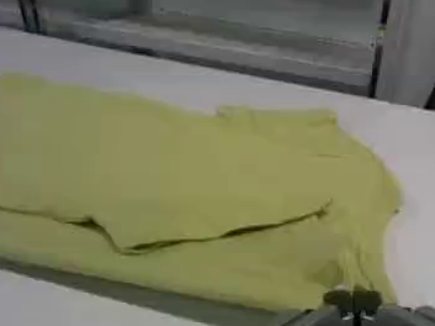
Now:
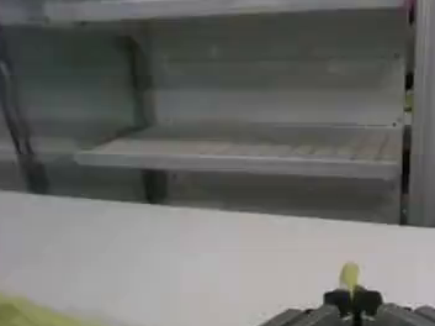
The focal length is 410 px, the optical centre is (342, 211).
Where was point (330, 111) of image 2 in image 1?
[317, 24]
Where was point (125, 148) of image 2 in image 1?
[123, 28]
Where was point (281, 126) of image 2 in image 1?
[270, 31]
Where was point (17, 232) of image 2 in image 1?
[66, 64]
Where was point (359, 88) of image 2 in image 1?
[345, 5]
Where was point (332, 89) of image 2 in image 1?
[320, 3]
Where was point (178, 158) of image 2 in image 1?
[175, 43]
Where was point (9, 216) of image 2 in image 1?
[52, 53]
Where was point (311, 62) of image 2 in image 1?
out of view
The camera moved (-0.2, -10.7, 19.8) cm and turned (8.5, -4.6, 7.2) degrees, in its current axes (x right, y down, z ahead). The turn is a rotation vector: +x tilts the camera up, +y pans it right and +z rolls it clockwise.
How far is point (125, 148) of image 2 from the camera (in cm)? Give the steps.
Match in image 1: (123, 28)
Lens distortion: small
With the camera's turn undone = (123, 28) rotated by (-8.5, 4.6, -7.2) degrees = (157, 126)
Shift in x = 157 - 125 = 32 px
Pixels from centre = 157 - 342 = -185 px
Depth = (focal length * move right - pixels from centre * move ahead) / shift = (410 * (-0.2) - (-185) * 19.8) / 32 = (-82 - (-3663)) / 32 = 3581 / 32 = 111.9 cm
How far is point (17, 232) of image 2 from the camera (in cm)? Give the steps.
Match in image 1: (66, 64)
Lens distortion: too large to triangulate
Estimated depth ~ 50.0 cm
